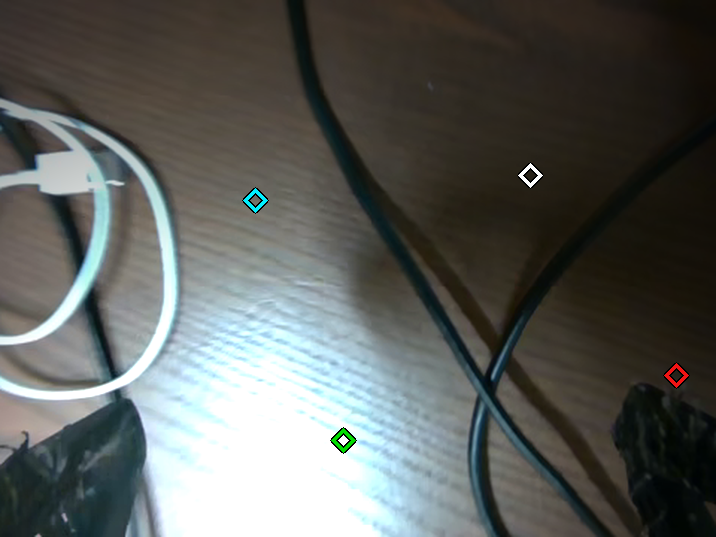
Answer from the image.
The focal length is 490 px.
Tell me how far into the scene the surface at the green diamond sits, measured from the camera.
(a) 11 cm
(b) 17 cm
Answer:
(b)
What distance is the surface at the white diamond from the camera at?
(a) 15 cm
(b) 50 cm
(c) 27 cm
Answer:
(a)
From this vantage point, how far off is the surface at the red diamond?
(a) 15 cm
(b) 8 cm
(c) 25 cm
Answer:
(a)
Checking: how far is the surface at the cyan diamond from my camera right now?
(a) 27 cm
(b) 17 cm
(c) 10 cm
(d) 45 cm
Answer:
(b)
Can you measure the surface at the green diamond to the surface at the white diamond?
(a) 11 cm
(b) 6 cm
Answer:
(a)
